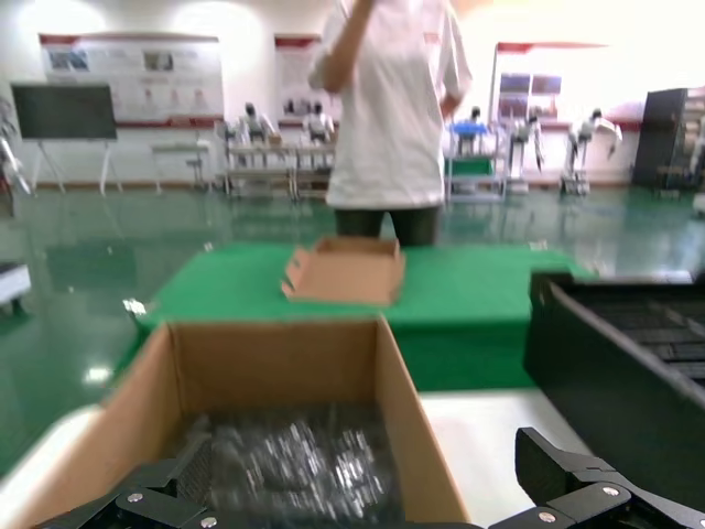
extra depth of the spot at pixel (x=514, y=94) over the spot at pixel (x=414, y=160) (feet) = 21.6
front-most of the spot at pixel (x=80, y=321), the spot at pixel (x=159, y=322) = spot at pixel (x=159, y=322)
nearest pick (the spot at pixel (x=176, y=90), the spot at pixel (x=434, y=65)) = spot at pixel (x=434, y=65)
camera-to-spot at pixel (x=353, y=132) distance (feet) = 4.5
